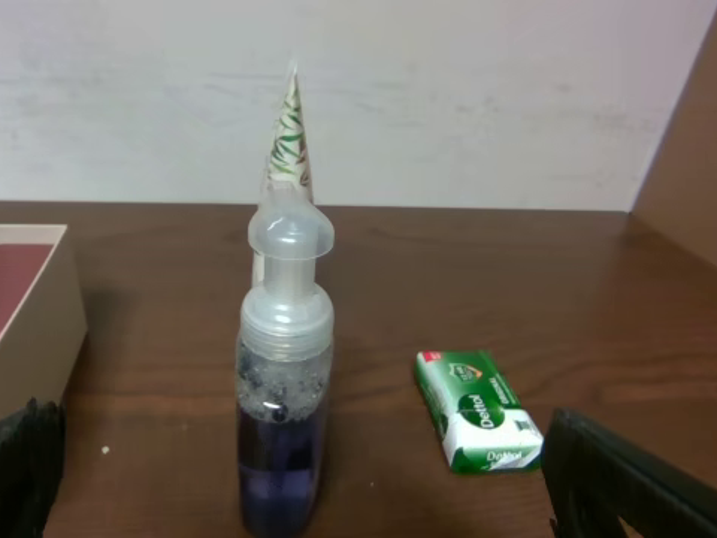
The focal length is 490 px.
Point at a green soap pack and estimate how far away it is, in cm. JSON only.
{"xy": [490, 435], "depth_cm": 28.2}
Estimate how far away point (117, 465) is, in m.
0.28
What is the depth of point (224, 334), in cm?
39.1
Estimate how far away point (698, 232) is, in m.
0.58
